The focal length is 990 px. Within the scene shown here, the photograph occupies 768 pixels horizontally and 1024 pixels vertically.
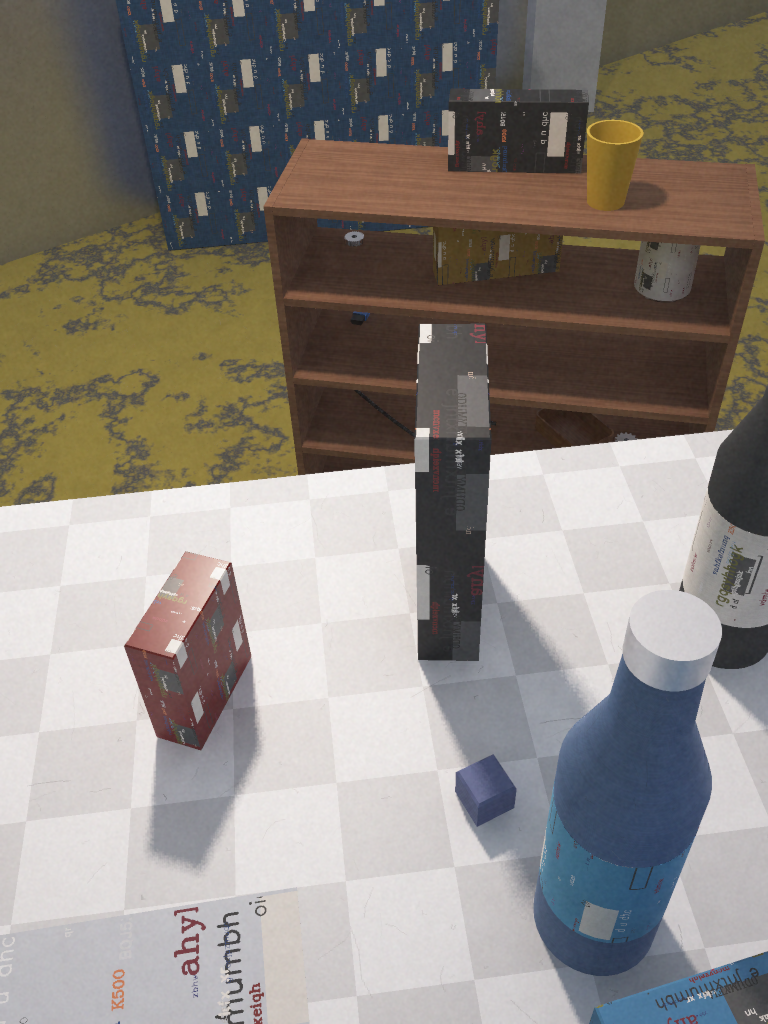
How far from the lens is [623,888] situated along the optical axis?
0.405m

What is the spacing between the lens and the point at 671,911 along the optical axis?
49.4cm

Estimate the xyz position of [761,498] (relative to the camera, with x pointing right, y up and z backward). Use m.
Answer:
(0.189, 0.007, -0.498)

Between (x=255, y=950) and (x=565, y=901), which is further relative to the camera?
(x=255, y=950)

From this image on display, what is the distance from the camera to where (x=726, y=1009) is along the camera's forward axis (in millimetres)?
316

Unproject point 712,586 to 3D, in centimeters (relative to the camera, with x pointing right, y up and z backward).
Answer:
(18.4, -4.2, -55.6)

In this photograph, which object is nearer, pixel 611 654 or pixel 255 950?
pixel 255 950

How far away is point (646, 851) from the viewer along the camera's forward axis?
382 millimetres

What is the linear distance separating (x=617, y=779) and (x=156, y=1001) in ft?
0.845

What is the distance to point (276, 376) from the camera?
6.944 ft

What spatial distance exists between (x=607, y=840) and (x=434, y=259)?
1076 millimetres

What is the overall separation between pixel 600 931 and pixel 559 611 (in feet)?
0.746

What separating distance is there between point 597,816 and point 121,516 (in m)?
0.434

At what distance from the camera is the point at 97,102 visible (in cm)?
237.4

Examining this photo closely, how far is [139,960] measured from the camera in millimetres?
485

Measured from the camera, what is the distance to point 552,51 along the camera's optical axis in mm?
2828

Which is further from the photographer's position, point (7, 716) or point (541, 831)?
point (7, 716)
